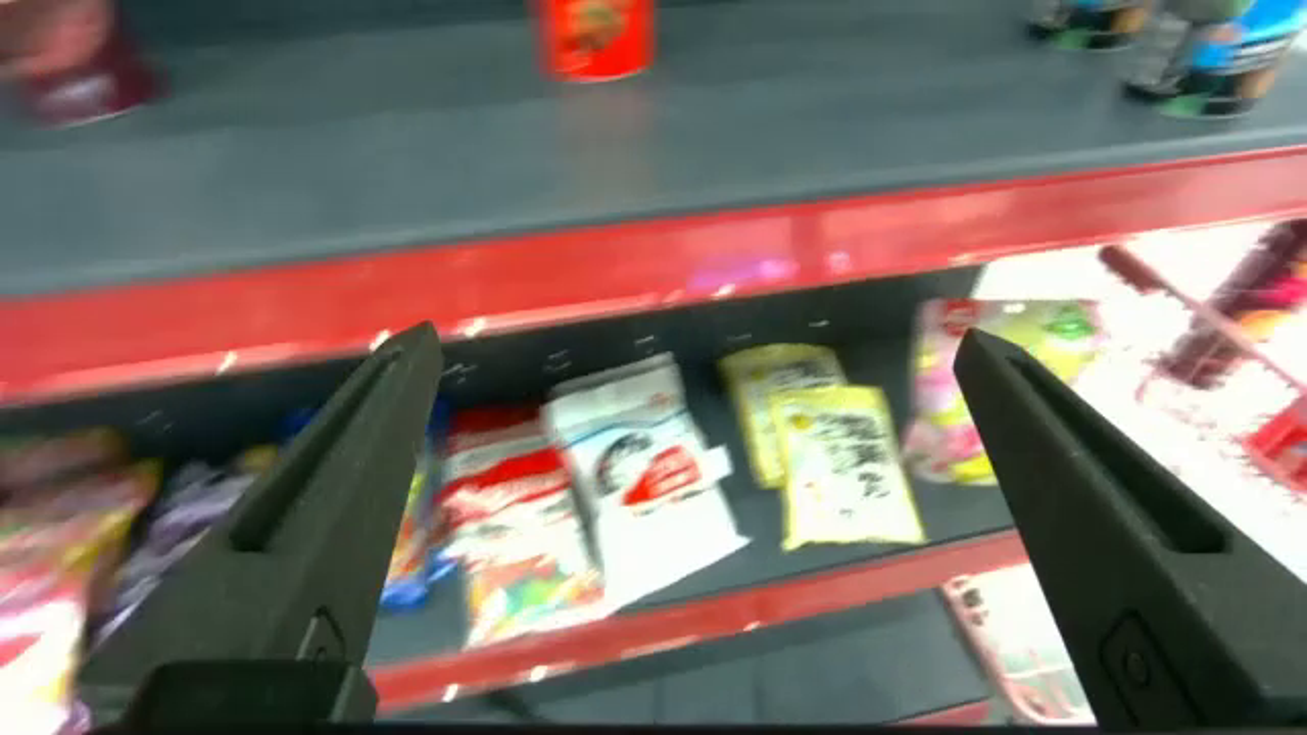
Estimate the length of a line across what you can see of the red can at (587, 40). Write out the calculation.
Physical span ≈ 7.1 cm
Opposite edges: (542, 40), (654, 40)
Span in pixels = 654 - 542 = 112 px
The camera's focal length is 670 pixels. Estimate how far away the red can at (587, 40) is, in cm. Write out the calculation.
Distance from the camera = focal length × physical span / span in pixels = 670 × 7.1 / 112 = 42.5 cm
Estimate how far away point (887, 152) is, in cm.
33.6
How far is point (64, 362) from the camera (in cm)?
27.9
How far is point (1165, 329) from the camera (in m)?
0.672
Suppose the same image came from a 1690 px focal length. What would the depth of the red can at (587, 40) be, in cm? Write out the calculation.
Distance from the camera = focal length × physical span / span in pixels = 1690 × 7.1 / 112 = 107.1 cm
